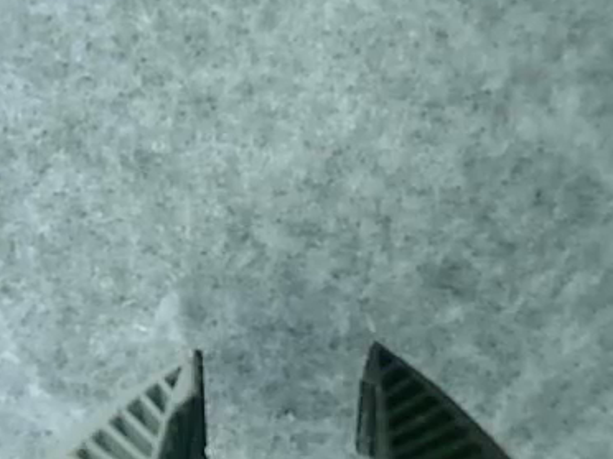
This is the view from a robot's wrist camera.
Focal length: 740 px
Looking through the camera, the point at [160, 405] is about 4.5 in away.
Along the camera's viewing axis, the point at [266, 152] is 5.0 in out.
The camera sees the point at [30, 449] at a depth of 5.1 in.
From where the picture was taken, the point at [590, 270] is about 5.1 in away.
